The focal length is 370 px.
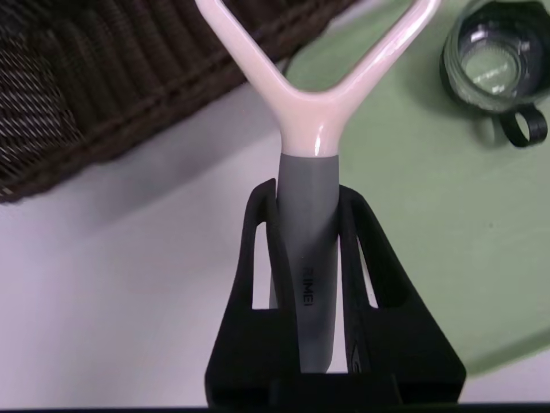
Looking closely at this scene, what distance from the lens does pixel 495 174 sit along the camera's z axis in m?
0.260

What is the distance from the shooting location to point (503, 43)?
258 millimetres

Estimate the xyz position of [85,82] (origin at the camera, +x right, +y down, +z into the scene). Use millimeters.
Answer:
(-170, -112, 333)

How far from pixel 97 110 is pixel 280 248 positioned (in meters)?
0.295

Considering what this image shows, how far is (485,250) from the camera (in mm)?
259

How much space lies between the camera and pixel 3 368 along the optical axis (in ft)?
1.142

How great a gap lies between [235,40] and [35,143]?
24.9cm

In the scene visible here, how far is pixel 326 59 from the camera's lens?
0.950 feet

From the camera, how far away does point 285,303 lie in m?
0.086

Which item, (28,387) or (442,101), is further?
(28,387)

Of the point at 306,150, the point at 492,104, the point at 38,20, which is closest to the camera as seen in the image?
the point at 306,150

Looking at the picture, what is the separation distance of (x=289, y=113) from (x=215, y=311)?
0.771 feet

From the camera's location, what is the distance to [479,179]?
26.2 centimetres

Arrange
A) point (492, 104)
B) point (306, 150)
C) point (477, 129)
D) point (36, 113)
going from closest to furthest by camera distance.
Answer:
point (306, 150)
point (492, 104)
point (477, 129)
point (36, 113)

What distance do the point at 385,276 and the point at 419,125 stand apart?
0.702 feet

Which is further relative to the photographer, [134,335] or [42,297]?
[42,297]

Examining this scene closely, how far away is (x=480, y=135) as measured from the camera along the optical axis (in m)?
0.263

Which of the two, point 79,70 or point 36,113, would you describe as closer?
point 36,113

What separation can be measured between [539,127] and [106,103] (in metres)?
0.332

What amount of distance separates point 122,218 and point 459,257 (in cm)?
27.7

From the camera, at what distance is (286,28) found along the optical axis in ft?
0.645

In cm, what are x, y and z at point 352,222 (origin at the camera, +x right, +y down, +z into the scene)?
(2.3, 0.5, 10.7)

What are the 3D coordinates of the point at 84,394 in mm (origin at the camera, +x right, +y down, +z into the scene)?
(-170, 168, 328)
